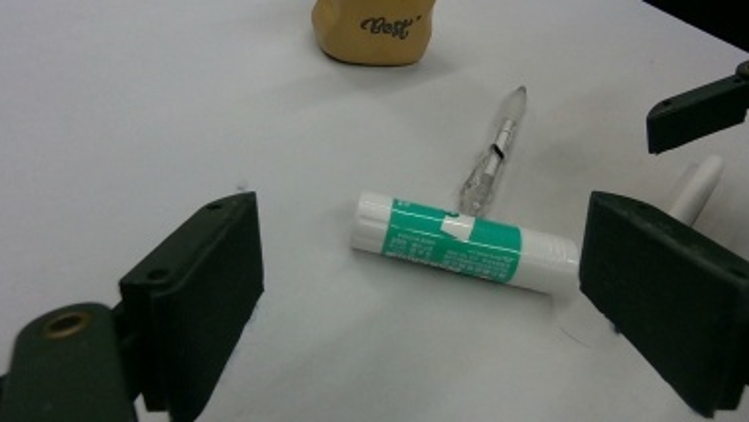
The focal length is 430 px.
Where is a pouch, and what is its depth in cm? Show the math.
Location: (381, 2)
Edges: (314, 7), (432, 7)
Size in pixels = 432 - 314 = 118 px
Actual size ≈ 7.8 cm
Depth = focal length · actual size / size in pixels = 430 · 7.8 / 118 = 28.4 cm
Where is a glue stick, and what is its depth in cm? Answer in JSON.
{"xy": [464, 241], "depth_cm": 17.8}
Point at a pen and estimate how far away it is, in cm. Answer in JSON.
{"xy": [493, 152], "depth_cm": 24.7}
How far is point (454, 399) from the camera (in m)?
0.15
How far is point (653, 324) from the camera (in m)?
0.08
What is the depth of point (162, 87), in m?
0.24
